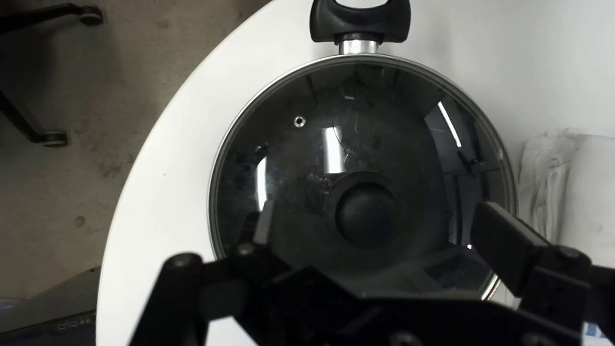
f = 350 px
Query: Which is the far one, the knob @ (369, 214) or the point at (548, 58)? Reply in plain English.
Result: The more distant is the point at (548, 58).
Query: How far away does the towel @ (591, 197) sit from the point where this was shot? In inches, please. Roughly is fine. Reply in plain English.
Result: Approximately 13 in.
Query: What distance separates the point at (42, 33) from the camera? In inches, please. Roughly is fine. Reply in plain English.
Result: The point at (42, 33) sits about 46 in away.
